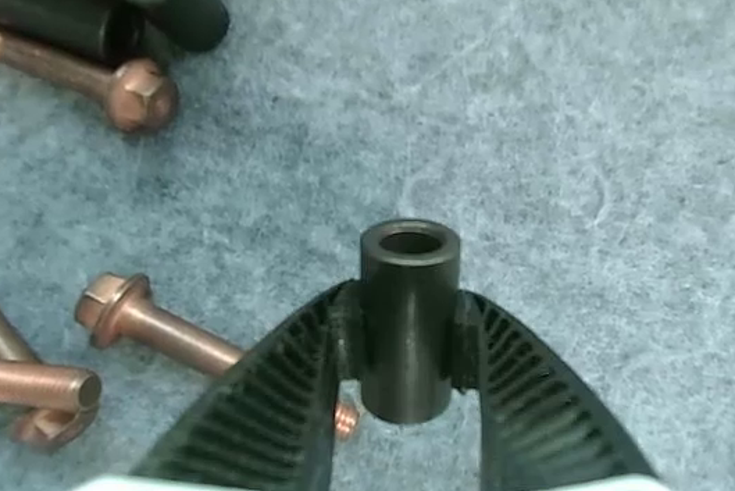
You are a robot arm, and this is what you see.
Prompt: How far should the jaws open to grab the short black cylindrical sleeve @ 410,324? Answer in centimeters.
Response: 1.6 centimeters

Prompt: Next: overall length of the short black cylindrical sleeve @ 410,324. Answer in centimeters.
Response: 3.8 centimeters

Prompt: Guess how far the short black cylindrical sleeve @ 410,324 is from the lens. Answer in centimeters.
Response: 11.1 centimeters

